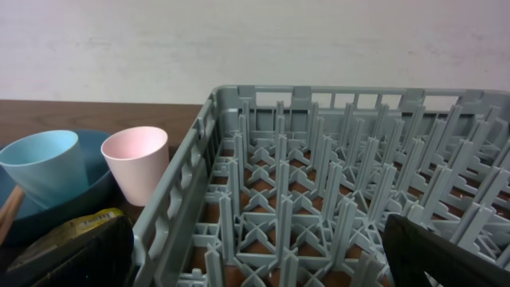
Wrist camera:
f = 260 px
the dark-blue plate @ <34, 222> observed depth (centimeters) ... 26.2
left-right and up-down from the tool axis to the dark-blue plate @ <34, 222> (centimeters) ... left by 22.4; down by 11.2
